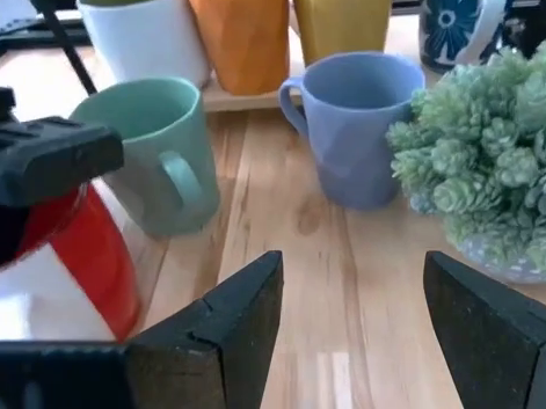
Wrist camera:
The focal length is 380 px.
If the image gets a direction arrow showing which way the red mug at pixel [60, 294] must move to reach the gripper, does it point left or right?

right

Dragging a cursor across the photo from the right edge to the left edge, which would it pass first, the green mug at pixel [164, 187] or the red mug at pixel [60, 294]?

the green mug

